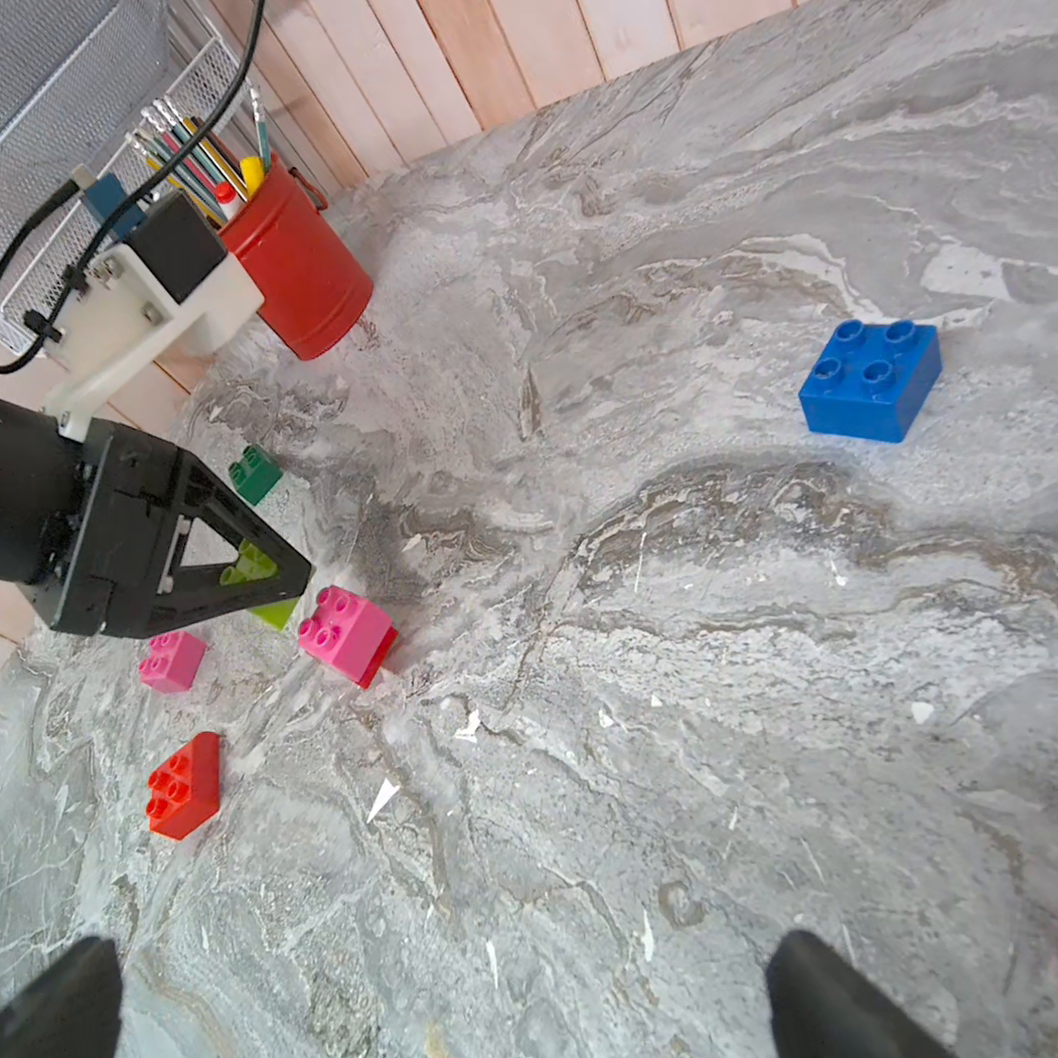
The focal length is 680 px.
Can I get the width of the pink brick @ [350, 629]? Tell me briefly. It measures about 4.0 cm.
checking depth order, the pink brick @ [350, 629] or the blue brick @ [874, 373] nearer the camera? Tell me briefly. the blue brick
